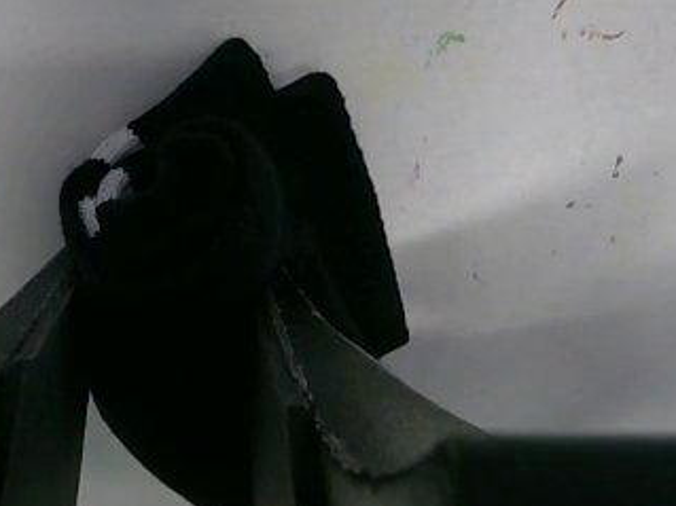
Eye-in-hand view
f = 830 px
- What is the depth value of the black sock roll located at (329, 217)? (in mm)
- about 162 mm
- the depth at the surface at (475, 34)? (in mm)
- about 183 mm
- Could you estimate how far the surface at (401, 435) is from the camera? (in mm)
- about 81 mm
- How much more distant than the surface at (340, 432) is the surface at (215, 7)? (in mm)
- about 69 mm
- Please determine whether the surface at (374, 208) is closer to the camera than the surface at (452, 377). (yes/no)
- no
